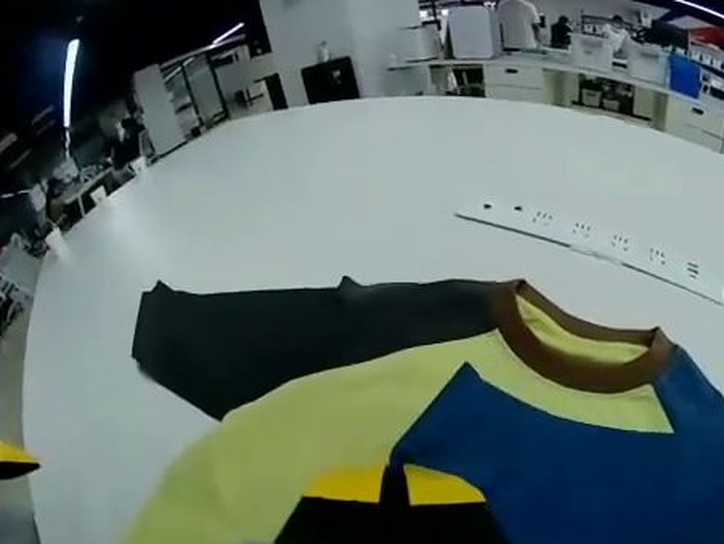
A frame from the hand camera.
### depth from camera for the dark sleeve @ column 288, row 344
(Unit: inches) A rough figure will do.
10 inches

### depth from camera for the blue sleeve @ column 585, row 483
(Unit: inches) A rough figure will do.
5 inches

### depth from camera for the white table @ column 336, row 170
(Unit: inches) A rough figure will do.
21 inches

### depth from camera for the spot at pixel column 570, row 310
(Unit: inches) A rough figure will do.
9 inches

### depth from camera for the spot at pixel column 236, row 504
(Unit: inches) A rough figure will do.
6 inches

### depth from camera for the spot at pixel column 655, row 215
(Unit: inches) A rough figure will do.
11 inches

